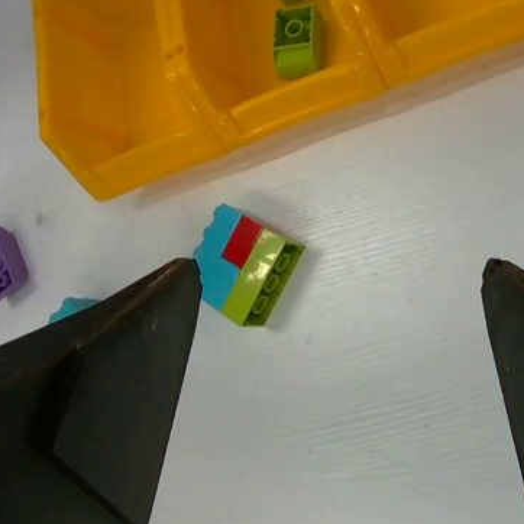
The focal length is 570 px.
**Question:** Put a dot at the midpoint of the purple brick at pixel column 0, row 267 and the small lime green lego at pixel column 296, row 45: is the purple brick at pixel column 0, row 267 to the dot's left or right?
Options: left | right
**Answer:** left

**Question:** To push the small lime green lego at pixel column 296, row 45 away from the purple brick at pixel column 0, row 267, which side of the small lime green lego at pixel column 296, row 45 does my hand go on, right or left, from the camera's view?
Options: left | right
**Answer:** left

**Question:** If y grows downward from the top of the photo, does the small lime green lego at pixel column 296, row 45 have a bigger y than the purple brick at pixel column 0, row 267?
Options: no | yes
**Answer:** no

